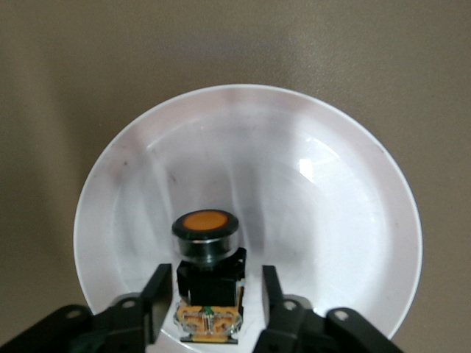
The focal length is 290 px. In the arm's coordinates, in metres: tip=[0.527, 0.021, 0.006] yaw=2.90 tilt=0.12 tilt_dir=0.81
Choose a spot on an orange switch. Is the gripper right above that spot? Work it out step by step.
Orange switch: pixel (205, 242)
Spot straight below the gripper: (218, 281)
Offset right in the image ~ -0.003 m
Offset up in the image ~ 0.035 m
Image right, in the arm's axes = (cos(yaw), sin(yaw)) = (cos(2.90), sin(2.90)) = (-0.971, 0.239)
Image up, in the arm's axes = (-sin(yaw), cos(yaw)) = (-0.239, -0.971)
Move = offset right * image right + offset up * image up = -0.003 * (-0.971, 0.239) + 0.035 * (-0.239, -0.971) = (-0.005, -0.035) m
Goal = tip + move = (0.527, 0.021) + (-0.005, -0.035) = (0.522, -0.014) m
Length of the move = sqrt((-0.005)**2 + (-0.035)**2) = 0.035 m
Lined up (within 0.02 m)? 0.035 >= 0.02, so no
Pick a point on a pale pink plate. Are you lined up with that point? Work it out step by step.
Pale pink plate: pixel (332, 207)
Spot straight below the gripper: (218, 281)
Offset right in the image ~ 0.063 m
Offset up in the image ~ 0.044 m
Image right, in the arm's axes = (cos(yaw), sin(yaw)) = (cos(2.90), sin(2.90)) = (-0.971, 0.239)
Image up, in the arm's axes = (-sin(yaw), cos(yaw)) = (-0.239, -0.971)
Move = offset right * image right + offset up * image up = 0.063 * (-0.971, 0.239) + 0.044 * (-0.239, -0.971) = (-0.072, -0.028) m
Goal = tip + move = (0.527, 0.021) + (-0.072, -0.028) = (0.455, -0.007) m
Length of the move = sqrt((-0.072)**2 + (-0.028)**2) = 0.077 m
Lined up (within 0.02 m)? 0.077 >= 0.02, so no
